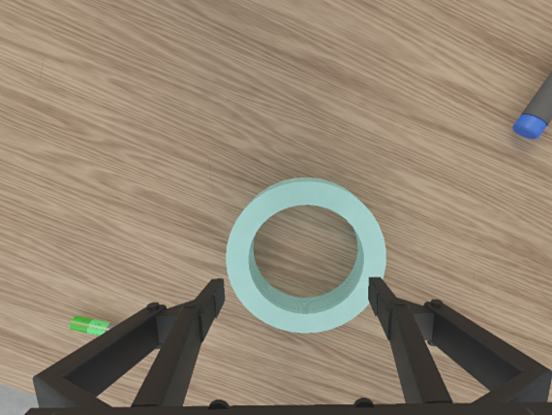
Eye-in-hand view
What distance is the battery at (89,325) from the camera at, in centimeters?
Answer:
25.1cm
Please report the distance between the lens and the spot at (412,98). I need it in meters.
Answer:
0.212m
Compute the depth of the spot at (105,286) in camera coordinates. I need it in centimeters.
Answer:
25.4cm
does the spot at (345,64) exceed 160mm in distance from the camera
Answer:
Yes
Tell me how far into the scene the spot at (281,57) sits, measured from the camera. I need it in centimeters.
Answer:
21.3cm
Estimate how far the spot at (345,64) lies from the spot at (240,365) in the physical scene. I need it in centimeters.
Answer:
23.3cm
